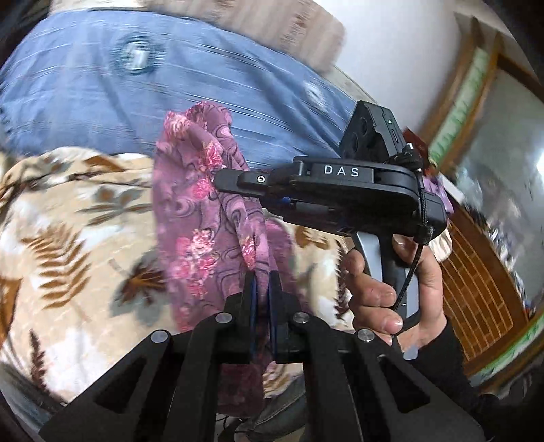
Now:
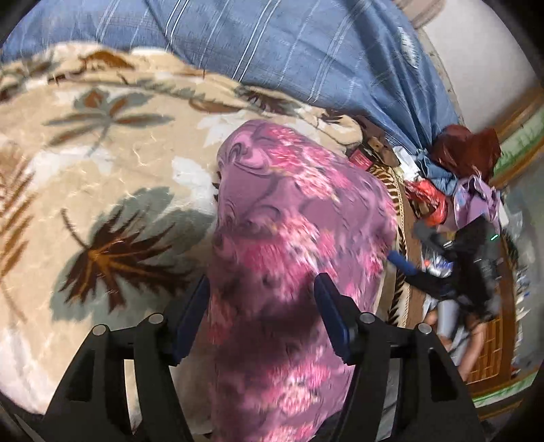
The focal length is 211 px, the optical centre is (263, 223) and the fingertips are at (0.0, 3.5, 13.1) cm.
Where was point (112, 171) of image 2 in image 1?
[135, 238]
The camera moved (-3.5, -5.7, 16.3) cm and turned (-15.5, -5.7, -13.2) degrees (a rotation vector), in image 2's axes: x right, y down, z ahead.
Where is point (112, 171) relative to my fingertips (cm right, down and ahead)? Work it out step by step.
In image 1: (135, 238)
Lens distortion: large, but it has little effect on this depth
With the camera's turn undone = (135, 238) rotated by (15.5, 5.7, 13.2) degrees = (165, 154)
Parallax in x = 165 - 112 = 53 px
Pixels from centre = 165 - 263 = -98 px
Depth = (focal length * move right - pixels from centre * move ahead) / parallax = (211 * (-3.5) - (-98) * 16.3) / 53 = (-738.5 - (-1597.4)) / 53 = 858.9 / 53 = 16.2 cm
Right of the camera ≈ -14.7 cm
Down from the camera ≈ -5.1 cm
From the fingertips = (right, down, depth) - fingertips = (-14.7, -5.1, 16.2) - (0.0, 3.5, 13.1) = (-14.7, -8.6, 3.1) cm
Is that point where the fingertips would close? no
